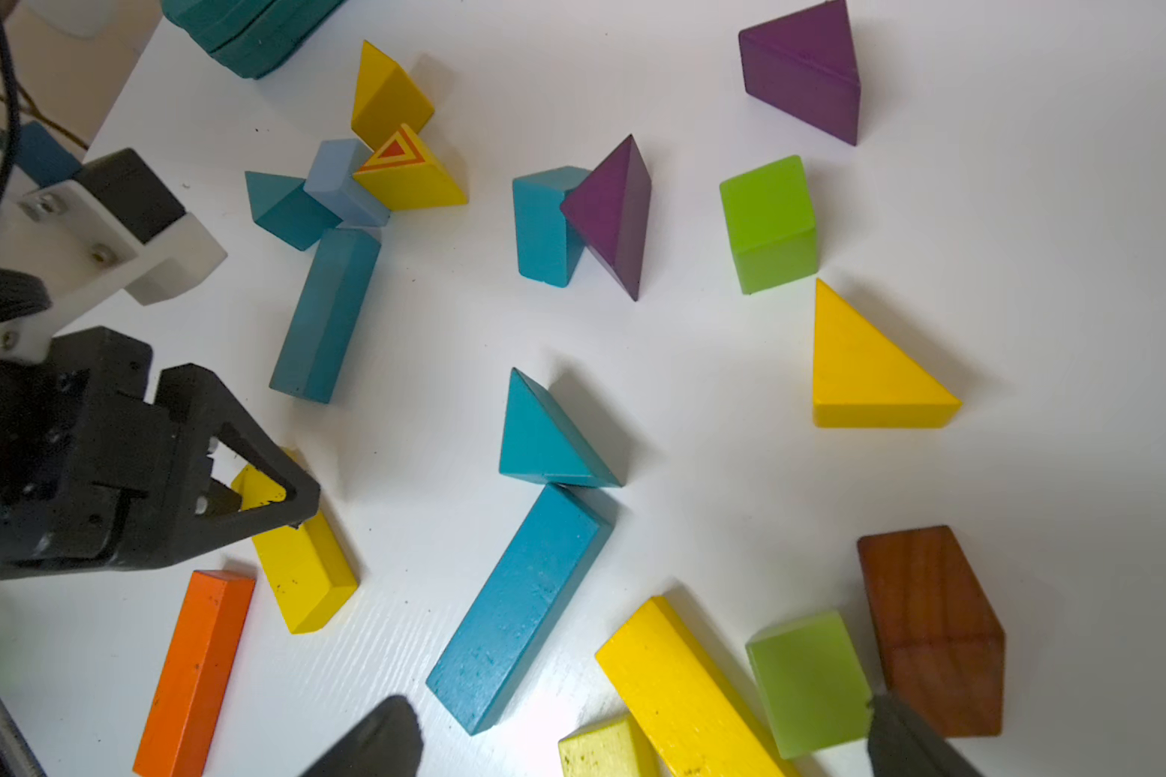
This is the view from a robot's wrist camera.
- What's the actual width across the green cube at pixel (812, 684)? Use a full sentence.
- The green cube at pixel (812, 684) measures 3.0cm across.
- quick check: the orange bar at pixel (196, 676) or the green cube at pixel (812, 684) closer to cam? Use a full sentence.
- Between the green cube at pixel (812, 684) and the orange bar at pixel (196, 676), the nearer to the camera turns out to be the green cube.
